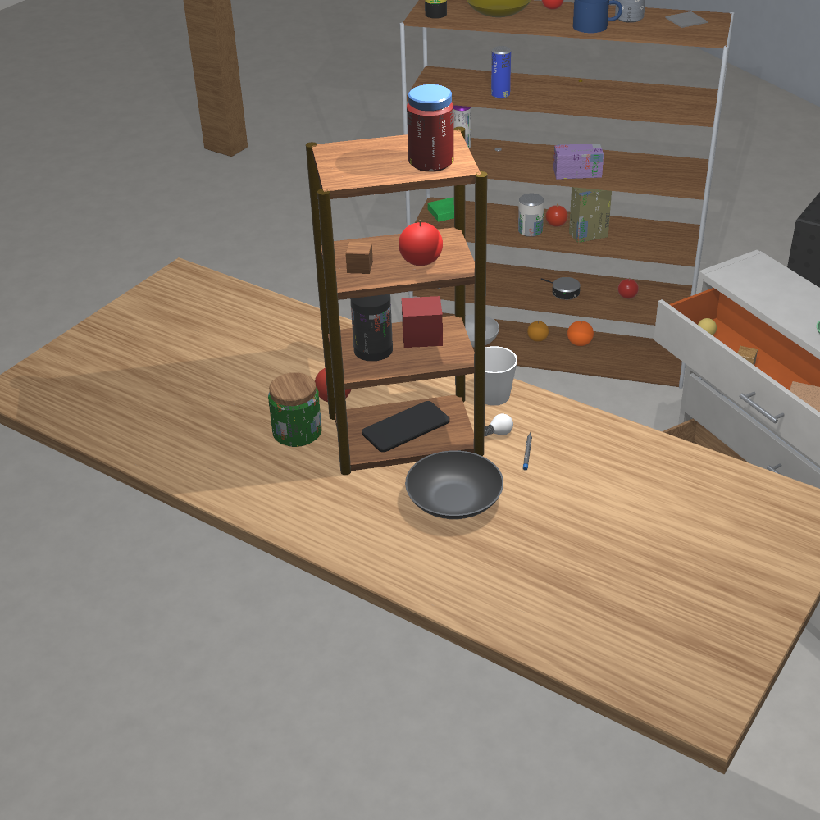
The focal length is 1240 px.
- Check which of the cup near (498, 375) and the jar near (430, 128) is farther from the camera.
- the cup
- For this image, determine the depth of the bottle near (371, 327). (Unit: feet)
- about 6.6 ft
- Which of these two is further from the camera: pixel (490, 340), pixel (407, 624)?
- pixel (490, 340)
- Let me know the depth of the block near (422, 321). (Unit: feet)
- about 6.7 ft
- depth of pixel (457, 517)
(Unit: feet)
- about 6.5 ft
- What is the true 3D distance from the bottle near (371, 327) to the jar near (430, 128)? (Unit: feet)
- about 1.2 ft
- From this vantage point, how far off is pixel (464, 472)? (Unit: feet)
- about 6.9 ft
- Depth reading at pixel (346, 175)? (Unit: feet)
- about 6.0 ft
